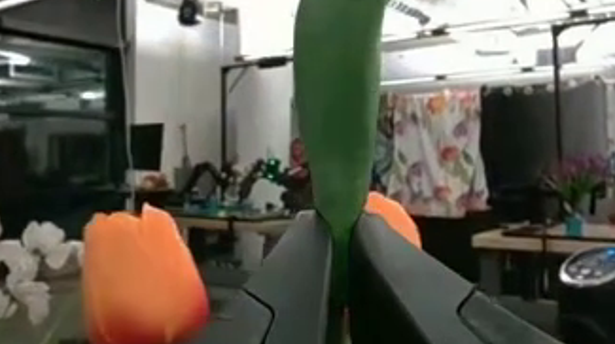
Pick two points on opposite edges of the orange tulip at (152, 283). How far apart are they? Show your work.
True span ≈ 3.3 cm
Endpoints: (84, 294), (200, 276)
Apparent span = √((200 - 84)² + (294 - 276)²) = 117 px
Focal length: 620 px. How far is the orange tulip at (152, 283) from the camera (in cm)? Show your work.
Distance from the camera = focal length · true span / apparent span = 620 · 3.3 / 117 = 17.5 cm
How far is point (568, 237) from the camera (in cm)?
253.7
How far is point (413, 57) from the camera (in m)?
5.137
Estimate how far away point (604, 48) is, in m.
3.709
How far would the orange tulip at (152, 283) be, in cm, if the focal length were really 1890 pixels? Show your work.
Distance from the camera = focal length · true span / apparent span = 1890 · 3.3 / 117 = 53.3 cm
